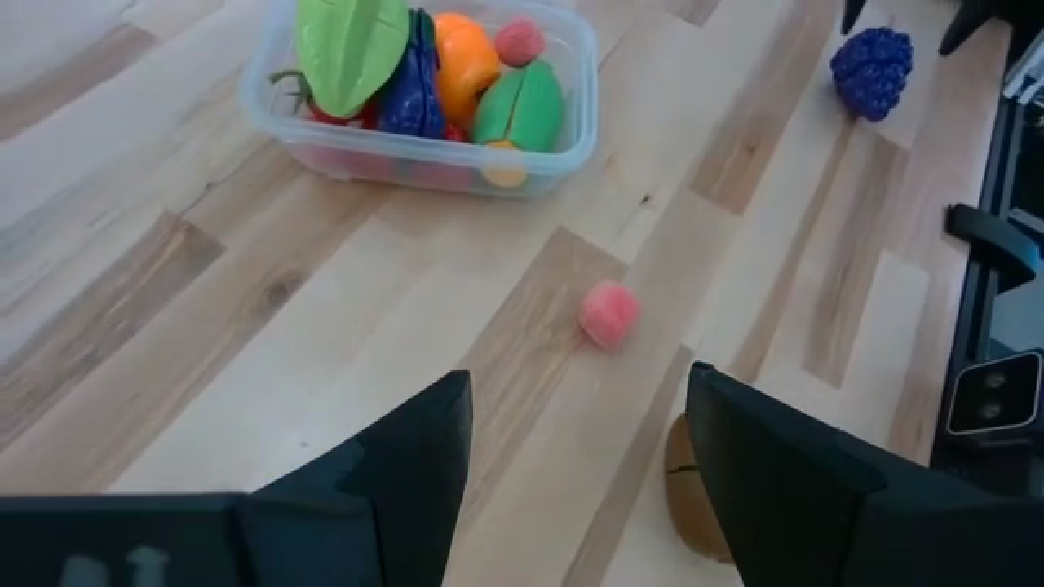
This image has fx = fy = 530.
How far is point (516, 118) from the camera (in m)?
0.270
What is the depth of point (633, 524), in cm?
23.8
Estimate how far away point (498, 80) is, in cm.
29.5
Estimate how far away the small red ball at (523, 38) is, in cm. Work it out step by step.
Real size ≈ 3.0 cm
Edges: (498, 55), (540, 29)
Size in pixels = √((540 − 498)² + (55 − 29)²) = 49 px
Distance = focal length × real size / size in pixels = 530 × 3.0 / 49 = 32.4 cm
